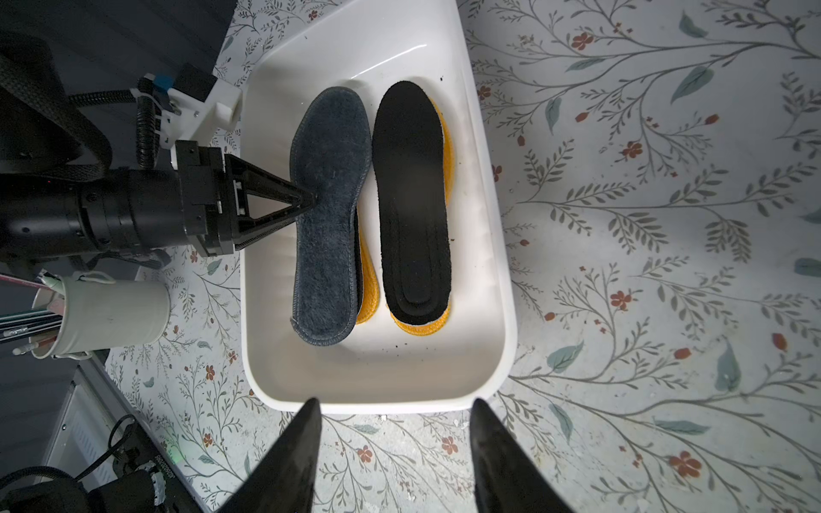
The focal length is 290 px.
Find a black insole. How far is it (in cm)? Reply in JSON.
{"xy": [411, 200], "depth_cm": 27.6}
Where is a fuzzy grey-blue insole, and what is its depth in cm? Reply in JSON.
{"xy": [331, 213], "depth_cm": 30.0}
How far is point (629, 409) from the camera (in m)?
0.21
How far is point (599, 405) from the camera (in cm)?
21.8
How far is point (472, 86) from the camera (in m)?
0.22
